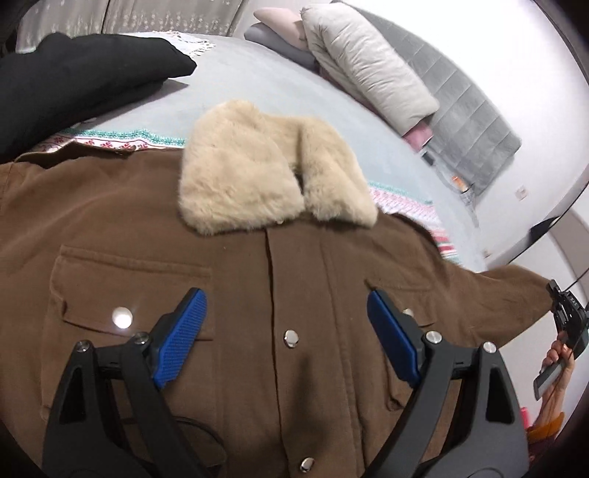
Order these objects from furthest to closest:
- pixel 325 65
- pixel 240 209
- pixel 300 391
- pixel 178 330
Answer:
pixel 325 65
pixel 240 209
pixel 300 391
pixel 178 330

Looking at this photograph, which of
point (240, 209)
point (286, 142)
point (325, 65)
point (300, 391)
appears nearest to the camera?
point (300, 391)

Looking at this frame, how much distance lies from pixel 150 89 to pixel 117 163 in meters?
0.200

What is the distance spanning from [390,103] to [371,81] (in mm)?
129

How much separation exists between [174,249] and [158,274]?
2.3 cm

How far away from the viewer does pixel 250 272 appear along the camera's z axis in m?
0.163

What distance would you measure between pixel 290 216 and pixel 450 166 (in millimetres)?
1436

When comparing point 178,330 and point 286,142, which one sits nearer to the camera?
point 178,330

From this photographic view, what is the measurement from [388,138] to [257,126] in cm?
72.5

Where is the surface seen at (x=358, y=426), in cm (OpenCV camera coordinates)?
(5.0, 13.7, 11.6)

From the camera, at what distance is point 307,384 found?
0.409 ft

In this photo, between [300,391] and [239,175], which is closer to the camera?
[300,391]

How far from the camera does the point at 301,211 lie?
8.22 inches

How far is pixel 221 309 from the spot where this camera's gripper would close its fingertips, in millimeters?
45

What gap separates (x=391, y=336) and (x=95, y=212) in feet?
0.666

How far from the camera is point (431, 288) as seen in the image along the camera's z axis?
0.258 meters

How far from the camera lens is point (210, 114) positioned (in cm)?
20.2

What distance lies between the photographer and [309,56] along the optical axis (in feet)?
2.825

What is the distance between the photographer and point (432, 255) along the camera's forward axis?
1.023ft

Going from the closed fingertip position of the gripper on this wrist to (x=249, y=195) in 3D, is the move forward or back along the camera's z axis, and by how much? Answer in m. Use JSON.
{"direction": "forward", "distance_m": 0.043}

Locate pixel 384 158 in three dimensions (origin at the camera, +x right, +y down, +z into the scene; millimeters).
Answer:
(272, -221, 578)

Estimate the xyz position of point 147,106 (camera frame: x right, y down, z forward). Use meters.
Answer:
(-0.218, -0.200, 0.259)

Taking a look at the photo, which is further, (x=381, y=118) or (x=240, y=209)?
(x=381, y=118)

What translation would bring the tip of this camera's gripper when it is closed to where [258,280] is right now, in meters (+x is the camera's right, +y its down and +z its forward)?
(-0.021, -0.003, 0.031)

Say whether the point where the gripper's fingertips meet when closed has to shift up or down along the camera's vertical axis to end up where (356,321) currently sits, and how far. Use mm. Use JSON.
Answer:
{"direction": "down", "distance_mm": 33}

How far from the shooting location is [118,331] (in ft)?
0.321

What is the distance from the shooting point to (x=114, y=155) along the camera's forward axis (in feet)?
0.527
